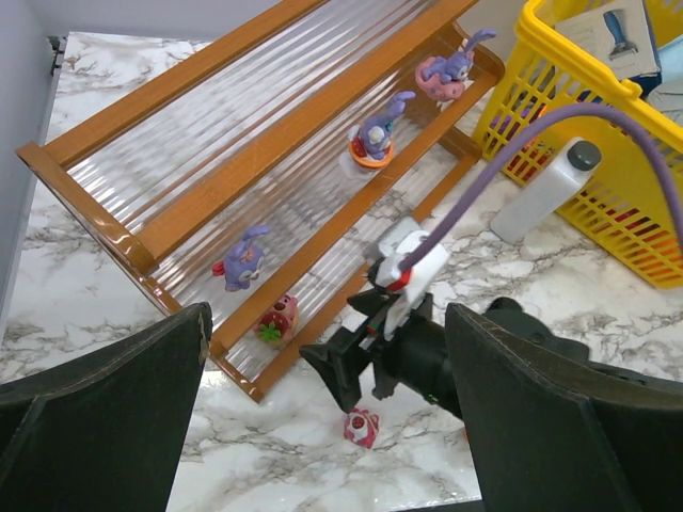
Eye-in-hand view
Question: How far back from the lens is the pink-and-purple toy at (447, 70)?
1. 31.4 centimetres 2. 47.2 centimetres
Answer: 2

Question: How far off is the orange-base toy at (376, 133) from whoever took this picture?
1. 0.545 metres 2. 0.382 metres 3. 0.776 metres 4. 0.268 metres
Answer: 2

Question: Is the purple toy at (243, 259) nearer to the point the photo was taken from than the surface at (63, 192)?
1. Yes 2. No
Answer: 2

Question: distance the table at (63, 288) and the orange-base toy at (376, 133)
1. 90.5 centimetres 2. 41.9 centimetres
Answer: 2

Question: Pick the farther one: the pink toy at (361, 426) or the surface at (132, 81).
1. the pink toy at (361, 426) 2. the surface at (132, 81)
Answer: 2

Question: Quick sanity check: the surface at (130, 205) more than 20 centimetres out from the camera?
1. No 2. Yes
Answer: 2

